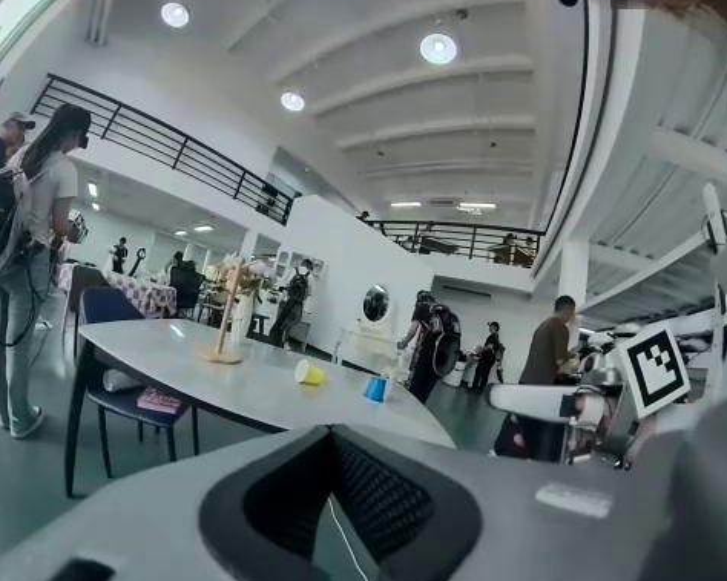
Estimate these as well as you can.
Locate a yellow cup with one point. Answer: (309, 373)
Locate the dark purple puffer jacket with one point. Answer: I don't see the dark purple puffer jacket anywhere in the frame.
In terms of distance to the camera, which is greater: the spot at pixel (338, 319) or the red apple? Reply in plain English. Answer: This photo doesn't show any red apple.
